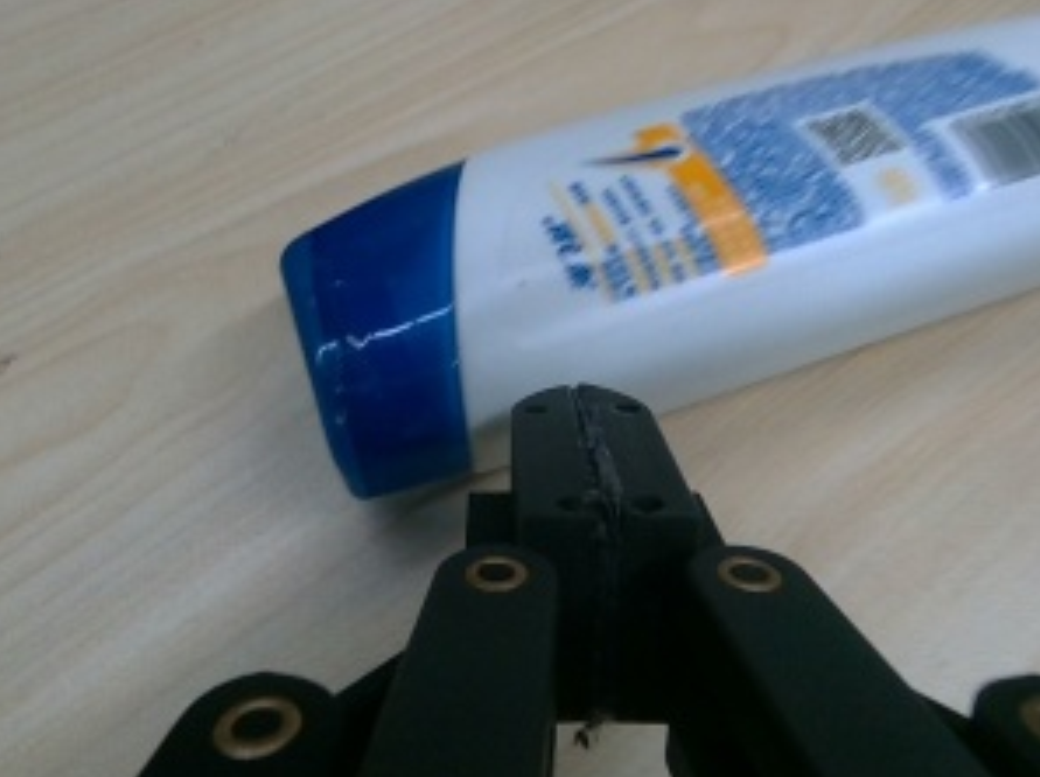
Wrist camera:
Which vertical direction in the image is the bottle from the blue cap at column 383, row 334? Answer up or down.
Up.

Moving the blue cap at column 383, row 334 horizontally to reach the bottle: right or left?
Right.

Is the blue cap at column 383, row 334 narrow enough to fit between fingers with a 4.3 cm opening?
Yes.

